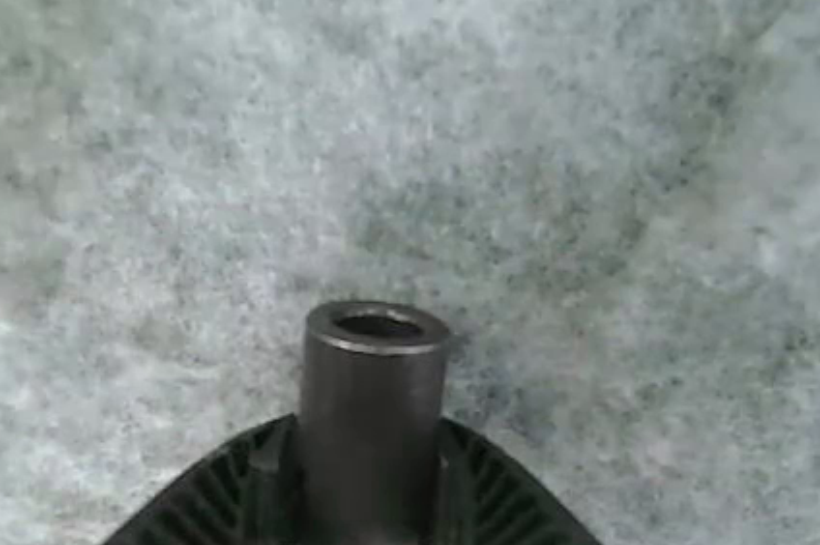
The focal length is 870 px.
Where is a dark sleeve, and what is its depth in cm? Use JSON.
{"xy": [368, 418], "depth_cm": 10.7}
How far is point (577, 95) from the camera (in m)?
0.118
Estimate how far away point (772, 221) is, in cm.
12.3
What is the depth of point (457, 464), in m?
0.113
